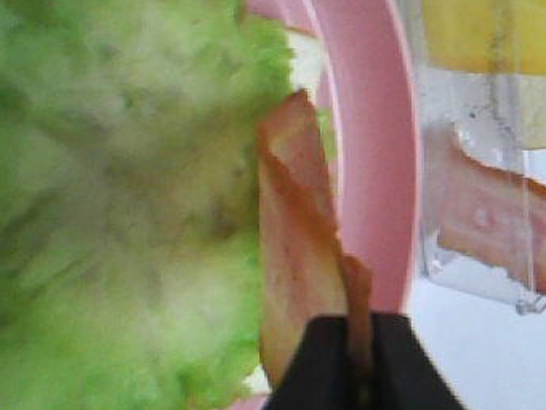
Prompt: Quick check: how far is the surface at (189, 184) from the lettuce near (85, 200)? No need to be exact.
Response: 28 millimetres.

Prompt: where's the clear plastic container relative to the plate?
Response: It's next to the plate, on the right.

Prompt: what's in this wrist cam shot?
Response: A dark gripper at the bottom edge holds a reddish-brown strip that looks like bacon over a pink plate with leafy green lettuce, with a clear plastic container of more food to the right.

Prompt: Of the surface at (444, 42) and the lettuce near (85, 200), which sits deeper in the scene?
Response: The surface at (444, 42).

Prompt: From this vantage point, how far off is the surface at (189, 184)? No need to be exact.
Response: 187 millimetres.

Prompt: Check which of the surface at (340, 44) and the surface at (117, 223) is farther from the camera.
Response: The surface at (340, 44).

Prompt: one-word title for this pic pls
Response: Sandwich

